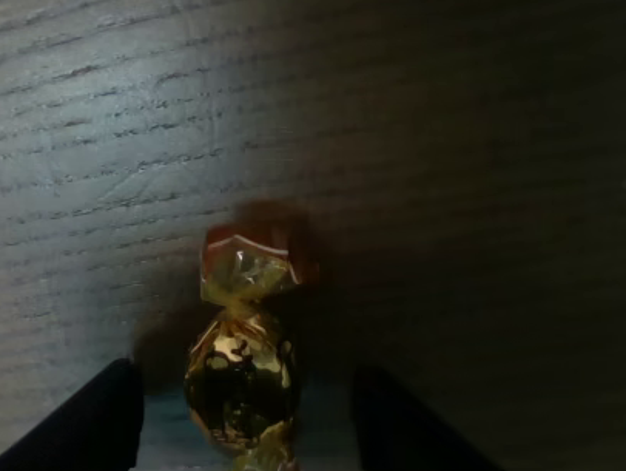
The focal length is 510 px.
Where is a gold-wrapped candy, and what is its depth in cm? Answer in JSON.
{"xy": [242, 383], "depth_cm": 7.5}
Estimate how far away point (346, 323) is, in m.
0.094
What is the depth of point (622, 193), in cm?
8.6
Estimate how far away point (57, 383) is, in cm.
9.9
